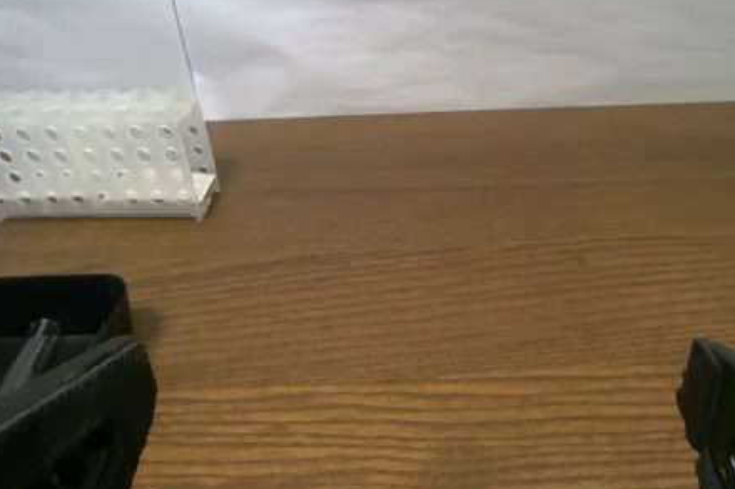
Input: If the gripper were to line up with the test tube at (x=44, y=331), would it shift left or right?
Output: left
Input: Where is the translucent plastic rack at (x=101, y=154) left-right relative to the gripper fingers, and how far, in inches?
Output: left: 10.6 inches
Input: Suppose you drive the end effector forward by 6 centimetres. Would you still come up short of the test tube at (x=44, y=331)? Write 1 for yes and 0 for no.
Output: 1
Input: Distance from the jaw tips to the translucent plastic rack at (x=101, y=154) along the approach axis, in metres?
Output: 0.293 metres
